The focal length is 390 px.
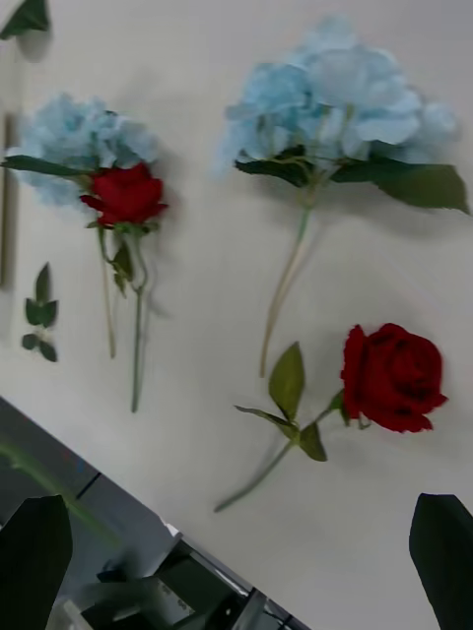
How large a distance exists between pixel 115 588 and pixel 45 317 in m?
0.421

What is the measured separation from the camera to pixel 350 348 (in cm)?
27.3

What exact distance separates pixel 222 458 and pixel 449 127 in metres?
0.381

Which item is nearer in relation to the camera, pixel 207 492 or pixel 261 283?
pixel 261 283

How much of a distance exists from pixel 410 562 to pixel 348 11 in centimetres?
46.7

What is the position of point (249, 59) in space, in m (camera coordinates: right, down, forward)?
(0.018, -0.249, 0.371)

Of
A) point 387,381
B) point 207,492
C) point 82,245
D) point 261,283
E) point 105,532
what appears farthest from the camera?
point 105,532

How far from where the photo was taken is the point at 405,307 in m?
0.312

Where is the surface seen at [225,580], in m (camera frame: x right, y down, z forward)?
(-0.011, 0.456, 0.661)

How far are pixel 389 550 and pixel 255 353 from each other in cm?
21.4

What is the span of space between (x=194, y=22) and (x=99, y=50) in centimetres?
16.3

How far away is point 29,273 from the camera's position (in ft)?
2.118

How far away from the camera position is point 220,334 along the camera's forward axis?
424 millimetres

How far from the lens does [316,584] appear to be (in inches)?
15.18

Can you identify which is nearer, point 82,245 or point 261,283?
point 261,283

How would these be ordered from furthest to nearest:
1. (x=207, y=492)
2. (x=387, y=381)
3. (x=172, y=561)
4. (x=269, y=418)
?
(x=172, y=561) → (x=207, y=492) → (x=269, y=418) → (x=387, y=381)

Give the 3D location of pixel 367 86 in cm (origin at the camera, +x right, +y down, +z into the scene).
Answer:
(8.5, -14.5, 24.2)

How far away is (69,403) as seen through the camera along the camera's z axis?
24.19 inches

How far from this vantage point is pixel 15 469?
2.444 m

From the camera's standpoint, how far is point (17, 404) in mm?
719

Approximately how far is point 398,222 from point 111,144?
1.010 ft

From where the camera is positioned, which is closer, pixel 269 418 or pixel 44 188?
pixel 269 418

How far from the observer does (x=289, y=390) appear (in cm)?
35.4
